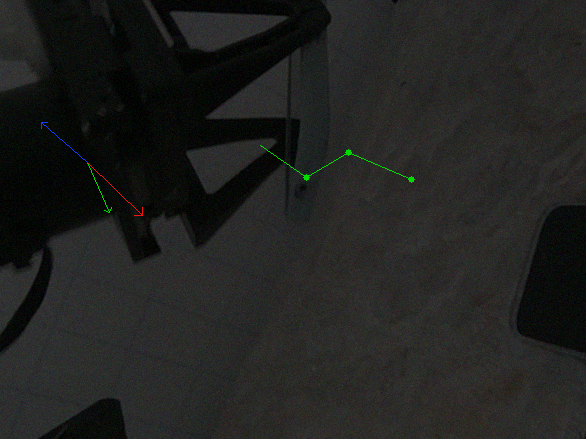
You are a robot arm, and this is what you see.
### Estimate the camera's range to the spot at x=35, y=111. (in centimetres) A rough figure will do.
20 cm.

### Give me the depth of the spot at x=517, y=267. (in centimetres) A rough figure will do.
31 cm.

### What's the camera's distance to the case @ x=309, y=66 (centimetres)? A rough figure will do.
22 cm.

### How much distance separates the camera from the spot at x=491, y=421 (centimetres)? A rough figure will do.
28 cm.

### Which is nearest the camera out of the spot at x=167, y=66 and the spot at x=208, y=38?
The spot at x=167, y=66.

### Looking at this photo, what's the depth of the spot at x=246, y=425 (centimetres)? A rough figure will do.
58 cm.

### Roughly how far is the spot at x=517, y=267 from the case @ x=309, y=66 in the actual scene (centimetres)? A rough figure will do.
17 cm.

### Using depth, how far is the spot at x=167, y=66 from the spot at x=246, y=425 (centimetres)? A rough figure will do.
48 cm.

